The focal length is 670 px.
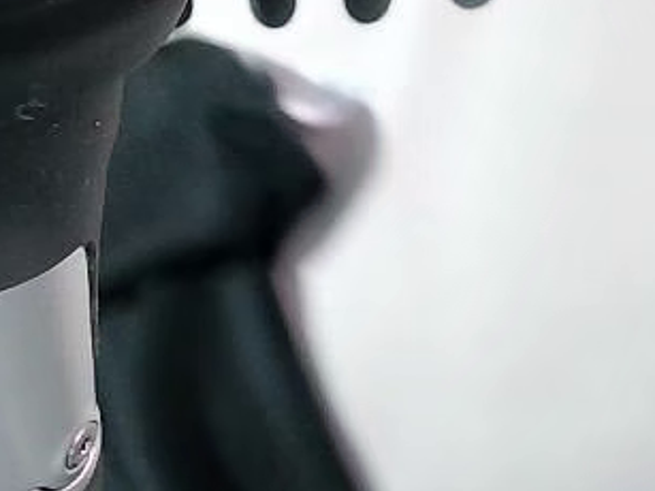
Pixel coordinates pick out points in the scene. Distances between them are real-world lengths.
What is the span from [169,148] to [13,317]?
0.737ft

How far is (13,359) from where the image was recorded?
0.073 metres

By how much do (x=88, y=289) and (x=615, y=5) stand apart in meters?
0.281

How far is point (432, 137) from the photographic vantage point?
0.992 feet

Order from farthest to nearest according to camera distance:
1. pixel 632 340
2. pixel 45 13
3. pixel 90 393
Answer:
1. pixel 632 340
2. pixel 90 393
3. pixel 45 13

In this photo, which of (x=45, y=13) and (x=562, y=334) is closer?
(x=45, y=13)

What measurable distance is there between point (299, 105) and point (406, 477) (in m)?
0.178

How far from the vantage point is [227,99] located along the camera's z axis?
298 millimetres

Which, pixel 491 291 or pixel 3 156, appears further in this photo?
pixel 491 291

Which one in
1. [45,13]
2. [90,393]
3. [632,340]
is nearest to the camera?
[45,13]

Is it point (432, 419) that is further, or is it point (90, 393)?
point (432, 419)

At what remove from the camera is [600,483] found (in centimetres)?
27.8

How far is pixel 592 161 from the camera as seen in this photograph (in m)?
0.272

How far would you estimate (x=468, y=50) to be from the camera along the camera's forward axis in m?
0.312

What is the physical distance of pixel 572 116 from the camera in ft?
0.920

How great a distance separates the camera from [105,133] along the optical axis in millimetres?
69

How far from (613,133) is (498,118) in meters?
0.045

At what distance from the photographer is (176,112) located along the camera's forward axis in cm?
29.0

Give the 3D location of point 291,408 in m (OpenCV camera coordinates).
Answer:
(-0.015, 0.067, 0.286)

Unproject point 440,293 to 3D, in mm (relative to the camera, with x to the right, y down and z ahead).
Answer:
(47, 19, 286)

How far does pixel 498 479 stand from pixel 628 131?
0.482 feet

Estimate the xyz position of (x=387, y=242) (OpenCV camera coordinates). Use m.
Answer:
(0.026, -0.002, 0.296)

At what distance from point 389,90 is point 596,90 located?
0.296ft
